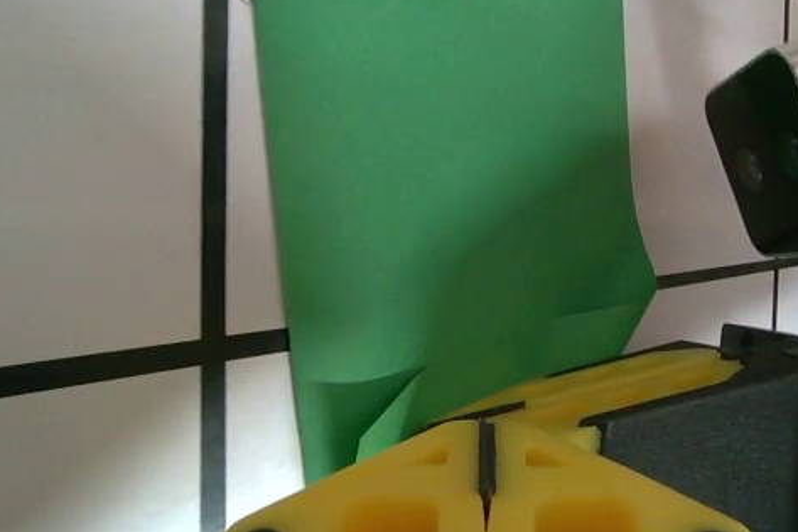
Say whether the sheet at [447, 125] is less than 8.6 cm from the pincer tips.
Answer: Yes
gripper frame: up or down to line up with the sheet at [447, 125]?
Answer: Up
